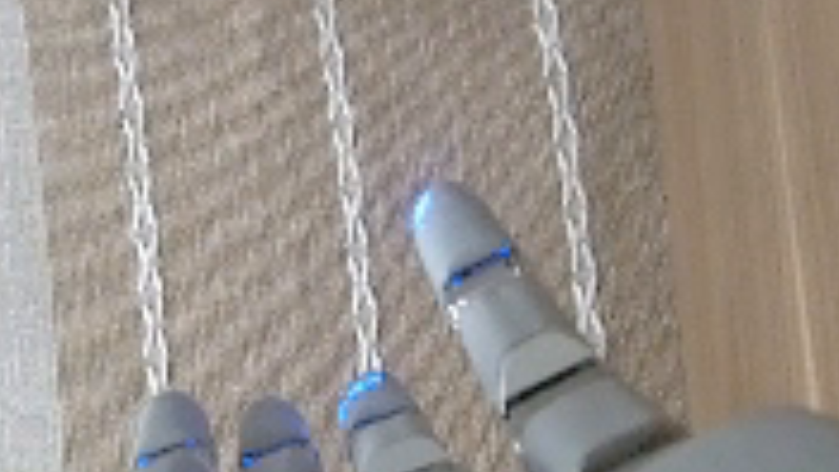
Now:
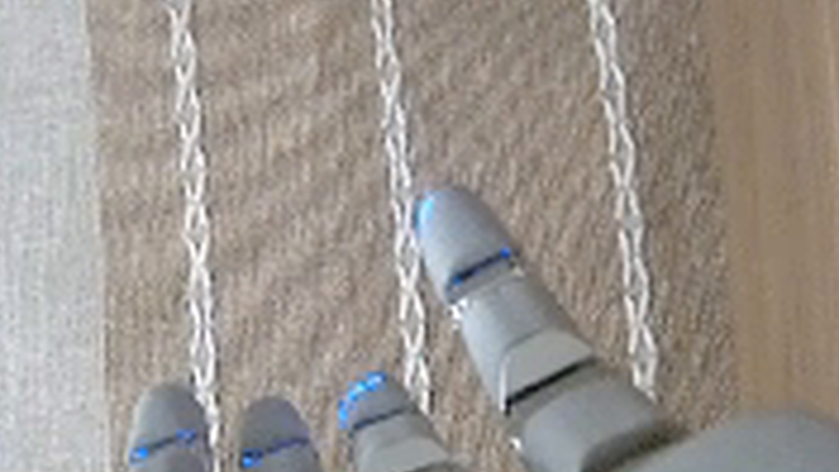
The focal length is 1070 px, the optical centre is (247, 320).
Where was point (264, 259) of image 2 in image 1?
[213, 257]
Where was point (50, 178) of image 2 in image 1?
out of view
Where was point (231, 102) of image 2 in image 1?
[175, 98]
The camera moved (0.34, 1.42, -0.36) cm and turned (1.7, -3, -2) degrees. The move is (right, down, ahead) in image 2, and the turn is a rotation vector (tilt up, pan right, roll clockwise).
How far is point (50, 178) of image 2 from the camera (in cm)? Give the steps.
Match in image 1: out of view, so can't triangulate
Depth ≈ 55.5 cm
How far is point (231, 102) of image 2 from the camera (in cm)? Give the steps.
Match in image 1: (175, 98)
Lens distortion: small, but non-square pixels can throw off triangulation
Depth ≈ 54.1 cm
